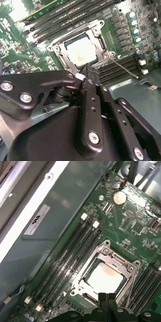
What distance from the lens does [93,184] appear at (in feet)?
0.76

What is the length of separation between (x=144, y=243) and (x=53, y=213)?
0.15 meters

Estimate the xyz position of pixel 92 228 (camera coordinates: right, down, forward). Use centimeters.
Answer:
(1.7, -1.9, 23.5)

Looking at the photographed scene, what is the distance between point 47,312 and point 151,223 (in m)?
0.21

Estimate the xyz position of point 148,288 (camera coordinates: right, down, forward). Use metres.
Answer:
(0.103, 0.071, 0.232)

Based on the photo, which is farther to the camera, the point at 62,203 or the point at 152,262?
the point at 152,262

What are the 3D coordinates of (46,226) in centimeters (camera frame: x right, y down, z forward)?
(-3.5, -1.6, 16.8)

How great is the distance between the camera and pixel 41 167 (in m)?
0.10

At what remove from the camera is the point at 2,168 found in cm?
27.4

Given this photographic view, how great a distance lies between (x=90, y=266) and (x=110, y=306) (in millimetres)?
118

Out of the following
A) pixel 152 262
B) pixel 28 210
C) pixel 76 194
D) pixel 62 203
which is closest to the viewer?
pixel 28 210

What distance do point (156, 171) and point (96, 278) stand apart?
19.6 centimetres

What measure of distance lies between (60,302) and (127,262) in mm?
121

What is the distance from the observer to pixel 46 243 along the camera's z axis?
205 mm

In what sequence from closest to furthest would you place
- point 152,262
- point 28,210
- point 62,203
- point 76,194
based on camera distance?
point 28,210 < point 62,203 < point 76,194 < point 152,262

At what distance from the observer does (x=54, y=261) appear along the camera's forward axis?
248mm

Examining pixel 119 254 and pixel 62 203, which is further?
pixel 119 254

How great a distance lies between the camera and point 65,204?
7.02 inches

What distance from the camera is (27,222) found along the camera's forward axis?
0.326 feet

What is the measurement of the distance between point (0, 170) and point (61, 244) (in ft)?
0.53

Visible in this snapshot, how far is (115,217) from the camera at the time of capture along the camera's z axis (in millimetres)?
238

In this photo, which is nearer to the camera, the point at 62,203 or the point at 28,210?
the point at 28,210

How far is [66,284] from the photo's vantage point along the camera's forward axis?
0.25 meters
